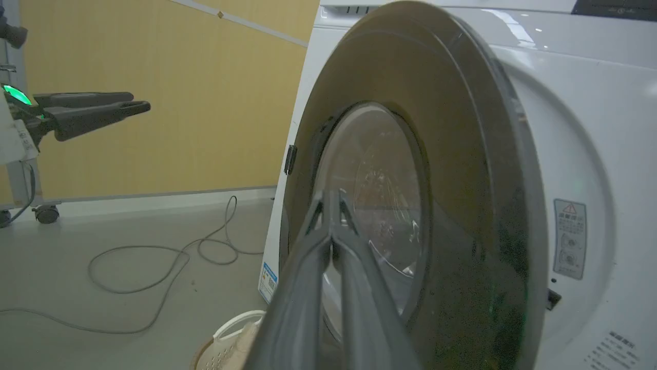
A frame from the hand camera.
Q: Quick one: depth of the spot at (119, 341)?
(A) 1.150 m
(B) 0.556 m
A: (B)
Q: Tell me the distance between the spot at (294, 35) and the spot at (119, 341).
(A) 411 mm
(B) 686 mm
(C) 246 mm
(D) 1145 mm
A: (D)
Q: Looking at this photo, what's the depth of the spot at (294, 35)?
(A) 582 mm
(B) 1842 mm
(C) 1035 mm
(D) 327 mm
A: (C)
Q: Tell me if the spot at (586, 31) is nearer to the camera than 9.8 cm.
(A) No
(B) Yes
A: (A)
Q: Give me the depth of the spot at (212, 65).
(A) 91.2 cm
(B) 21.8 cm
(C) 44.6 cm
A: (A)
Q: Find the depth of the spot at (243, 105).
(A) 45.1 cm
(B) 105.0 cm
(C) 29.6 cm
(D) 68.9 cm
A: (B)
